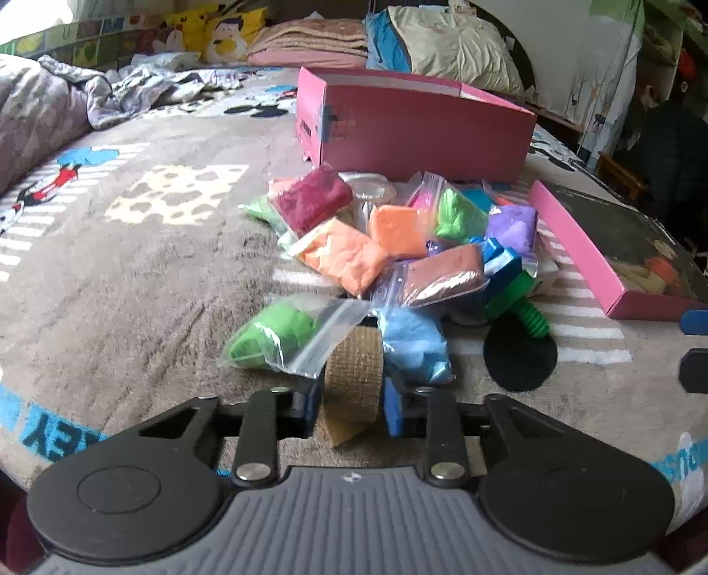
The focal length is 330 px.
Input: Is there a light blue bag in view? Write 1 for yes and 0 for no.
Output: 1
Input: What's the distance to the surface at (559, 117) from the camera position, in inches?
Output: 55.2
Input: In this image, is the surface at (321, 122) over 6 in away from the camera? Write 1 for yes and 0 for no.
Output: 1
